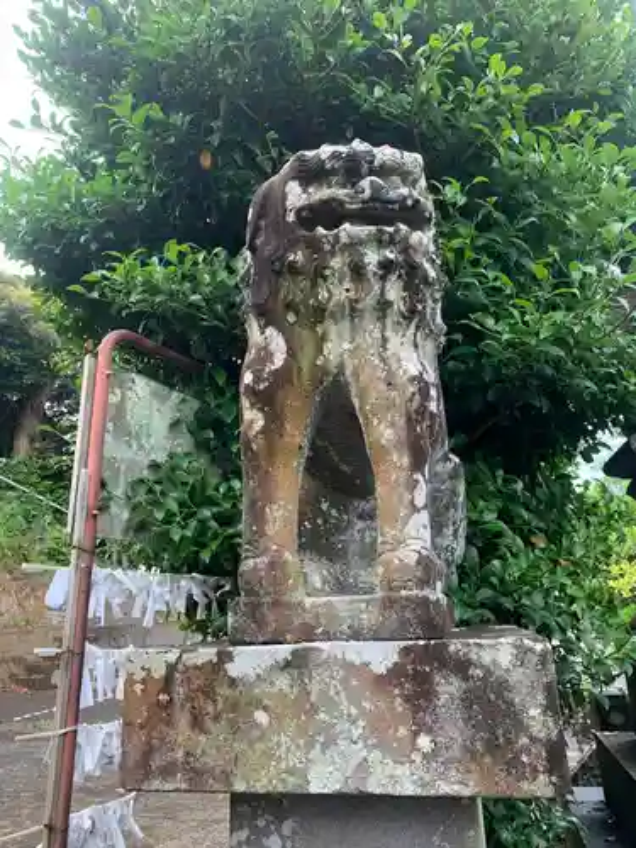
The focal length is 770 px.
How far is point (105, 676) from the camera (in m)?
2.092
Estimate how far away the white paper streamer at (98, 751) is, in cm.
210.9
